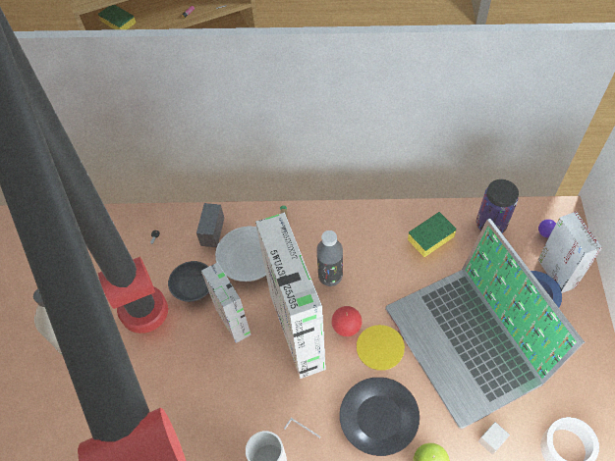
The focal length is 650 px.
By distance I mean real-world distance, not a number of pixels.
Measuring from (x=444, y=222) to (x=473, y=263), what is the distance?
5.34 inches

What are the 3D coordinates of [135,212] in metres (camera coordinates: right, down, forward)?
(-0.406, -0.042, 1.571)

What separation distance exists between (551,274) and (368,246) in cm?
40.8

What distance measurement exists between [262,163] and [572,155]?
784mm

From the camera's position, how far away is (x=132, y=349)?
54.37 inches

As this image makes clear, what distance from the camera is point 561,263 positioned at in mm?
1357

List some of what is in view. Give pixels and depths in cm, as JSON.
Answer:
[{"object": "jar", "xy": [498, 204], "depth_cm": 138.9}, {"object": "block", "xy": [210, 225], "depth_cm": 147.5}, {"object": "bowl", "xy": [188, 281], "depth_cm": 145.8}]

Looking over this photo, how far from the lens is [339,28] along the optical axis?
133.1cm

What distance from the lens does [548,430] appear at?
1200 millimetres

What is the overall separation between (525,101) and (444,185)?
1.135 ft

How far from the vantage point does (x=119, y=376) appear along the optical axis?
25.98 inches

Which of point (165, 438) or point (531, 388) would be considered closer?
point (165, 438)

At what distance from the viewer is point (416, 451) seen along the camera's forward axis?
3.935 ft

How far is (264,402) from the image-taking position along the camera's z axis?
1305 millimetres

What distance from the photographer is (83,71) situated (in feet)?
4.66

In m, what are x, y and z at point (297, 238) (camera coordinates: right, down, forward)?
(-0.023, 0.019, 1.511)
